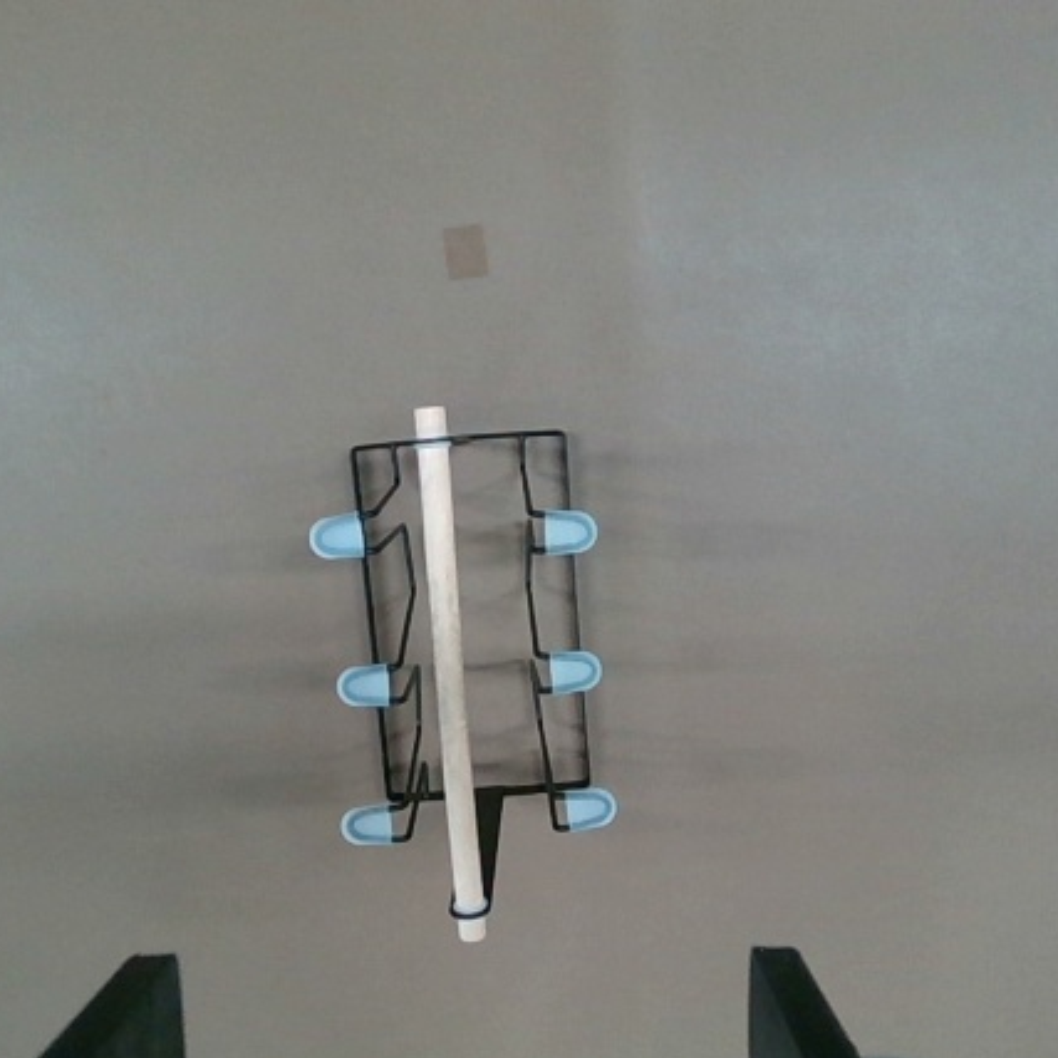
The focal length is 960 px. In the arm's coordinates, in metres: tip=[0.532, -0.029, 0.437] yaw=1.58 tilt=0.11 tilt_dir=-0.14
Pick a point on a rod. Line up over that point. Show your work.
Rod: at (469, 905)
Spot straight below the gripper: (525, 568)
Gap right in the image ≈ -0.026 m
Gap up in the image ≈ -0.138 m
Image right, in the arm's axes = (cos(yaw), sin(yaw)) = (cos(1.58), sin(1.58)) = (-0.009, 1.000)
Image up, in the arm's axes = (-sin(yaw), cos(yaw)) = (-1.000, -0.009)
Move = gap right × image right + gap up × image up = -0.026 × (-0.009, 1.000) + (-0.138) × (-1.000, -0.009) = (0.138, -0.025) m
Goal = tip + move = (0.532, -0.029) + (0.138, -0.025) = (0.670, -0.054) m
Distance to move = √(0.138² + (-0.025)²) = 0.140 m
Already lined up (within 0.02 m)? 0.140 ≥ 0.02, so no
